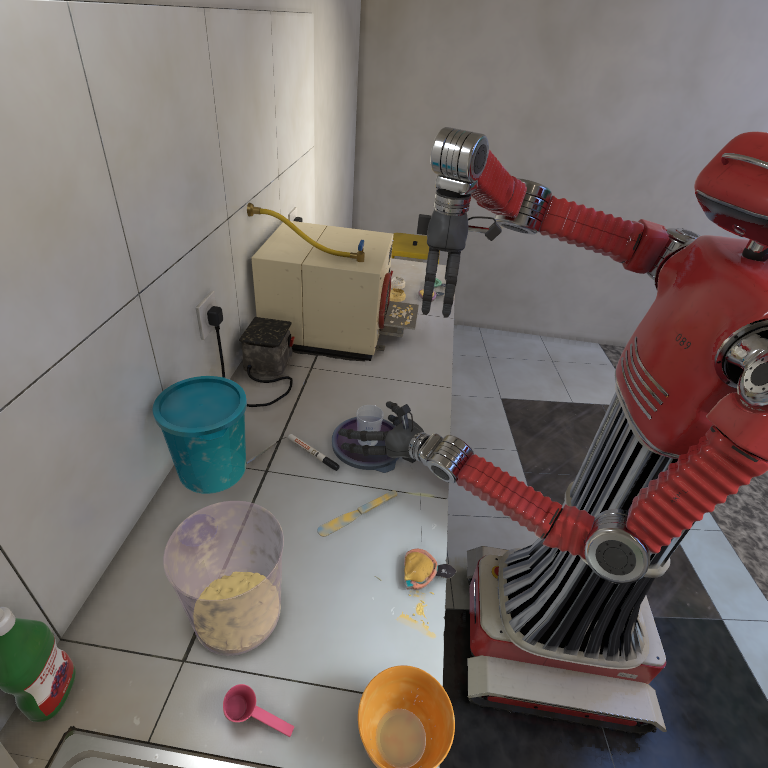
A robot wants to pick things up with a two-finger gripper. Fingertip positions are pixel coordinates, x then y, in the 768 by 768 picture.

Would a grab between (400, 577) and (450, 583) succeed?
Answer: Yes

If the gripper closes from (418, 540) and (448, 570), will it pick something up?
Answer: No

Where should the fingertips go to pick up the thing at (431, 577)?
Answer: [[400, 556], [433, 585]]

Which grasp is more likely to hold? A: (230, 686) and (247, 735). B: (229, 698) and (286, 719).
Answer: A

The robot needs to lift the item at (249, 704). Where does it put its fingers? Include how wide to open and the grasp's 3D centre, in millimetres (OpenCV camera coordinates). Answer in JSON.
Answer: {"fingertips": [[244, 739], [267, 704]], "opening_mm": 50, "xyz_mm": [-181, 478, 693]}

